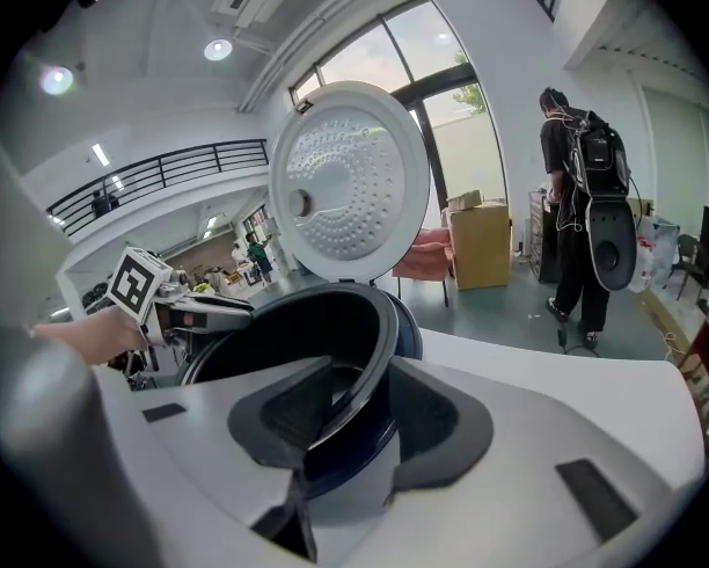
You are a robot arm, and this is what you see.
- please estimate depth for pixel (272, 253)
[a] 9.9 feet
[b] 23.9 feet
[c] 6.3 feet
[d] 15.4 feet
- [d]
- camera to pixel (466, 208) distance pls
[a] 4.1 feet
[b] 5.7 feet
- [a]
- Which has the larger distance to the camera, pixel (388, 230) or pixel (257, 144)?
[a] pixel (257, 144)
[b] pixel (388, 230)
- [a]
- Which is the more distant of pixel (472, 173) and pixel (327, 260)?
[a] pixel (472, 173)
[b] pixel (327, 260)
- [a]
